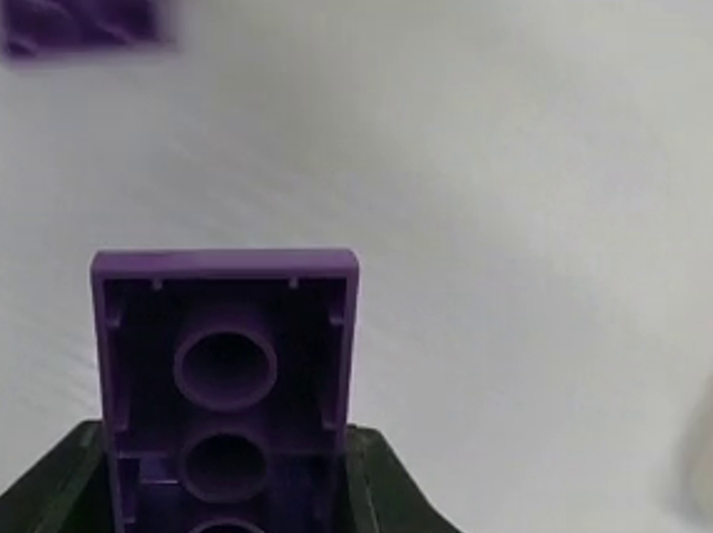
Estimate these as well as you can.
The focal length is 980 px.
Query: Tell me how far into the scene pixel 612,310 sits, measured from the camera.
Result: 261 mm.
Query: How far do you reckon pixel 684,202 is from pixel 464,449?
Result: 83 mm.
Query: What's the distance from my viewpoint to pixel 482,377?
Result: 256 mm.
Query: Find which of pixel 464,449 and pixel 507,105 lies farther from the camera.
Result: Pixel 464,449.
Query: How far back from the lens is pixel 684,202?
Result: 253 mm.
Query: At what distance from the camera does pixel 549,275 appear?
Result: 249 mm.
Query: please estimate depth for pixel 594,93
Result: 231 mm.
